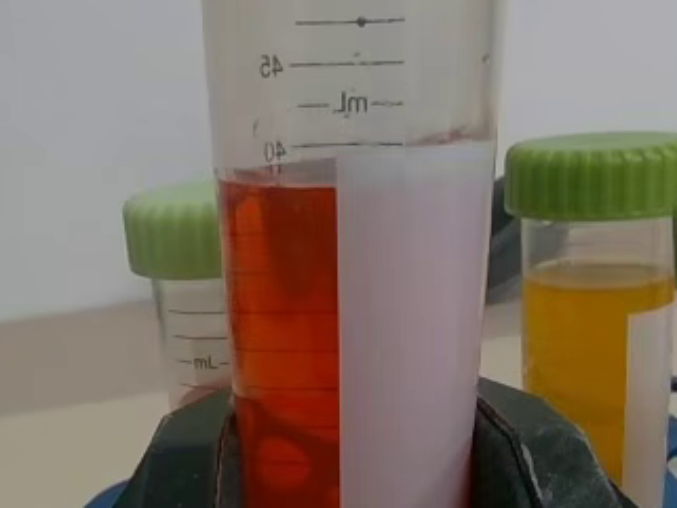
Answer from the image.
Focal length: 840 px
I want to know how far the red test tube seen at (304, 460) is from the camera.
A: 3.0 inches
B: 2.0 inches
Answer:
A
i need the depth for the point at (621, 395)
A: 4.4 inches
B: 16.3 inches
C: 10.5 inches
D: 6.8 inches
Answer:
D
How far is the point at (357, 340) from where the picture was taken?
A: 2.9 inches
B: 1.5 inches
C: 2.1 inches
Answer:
A
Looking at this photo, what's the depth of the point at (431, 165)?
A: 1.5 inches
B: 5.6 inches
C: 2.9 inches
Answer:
C
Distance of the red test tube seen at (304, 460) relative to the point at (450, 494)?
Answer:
0.6 inches
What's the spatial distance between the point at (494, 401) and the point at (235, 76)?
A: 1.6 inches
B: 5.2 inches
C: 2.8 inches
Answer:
A
